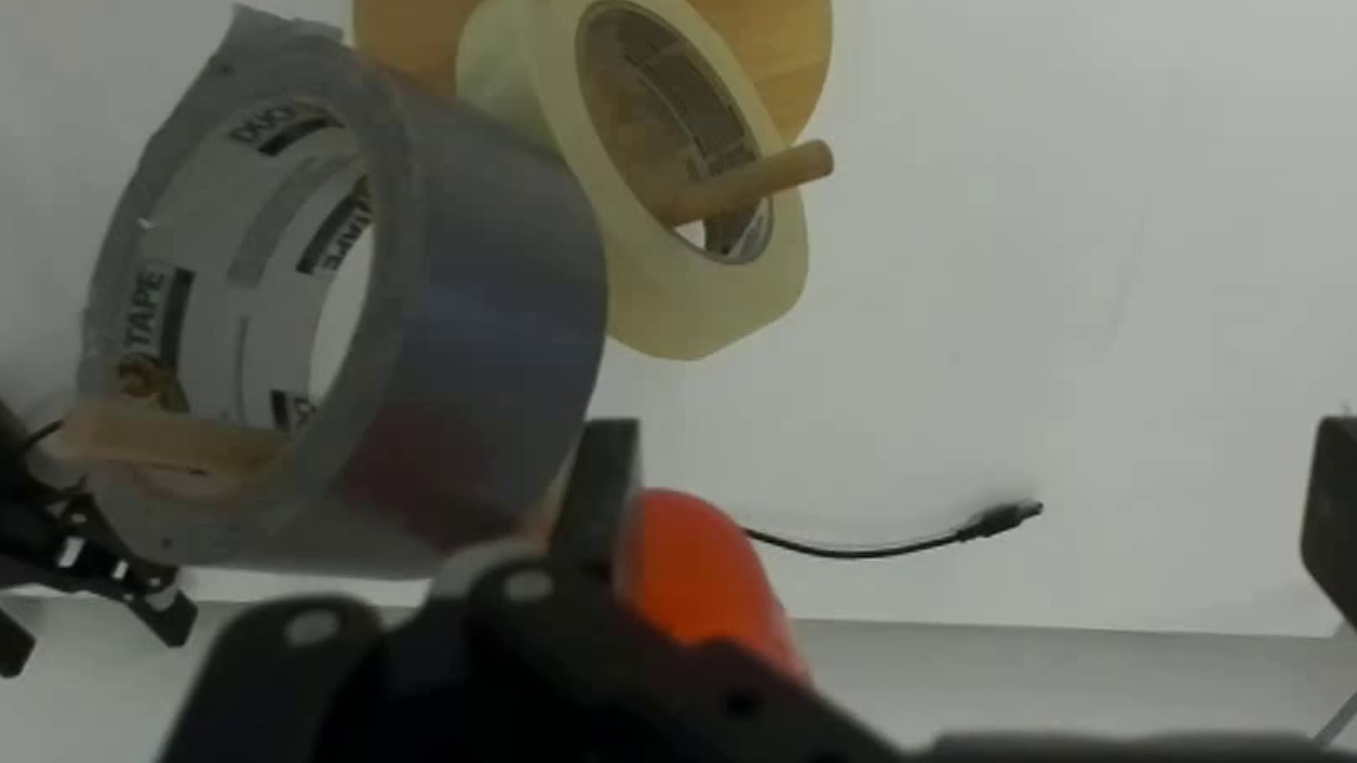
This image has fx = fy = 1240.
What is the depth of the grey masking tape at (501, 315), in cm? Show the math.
Physical span ≈ 9.2 cm
Edge pixels: (224, 568), (456, 104)
Span in the image = √((456 − 224)² + (568 − 104)²) = 519 px
Depth = focal length × physical span ÷ span in the image = 1240 × 9.2 ÷ 519 = 22.0 cm
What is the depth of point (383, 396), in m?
0.205
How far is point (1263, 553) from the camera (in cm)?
62.6
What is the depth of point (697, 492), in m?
0.594
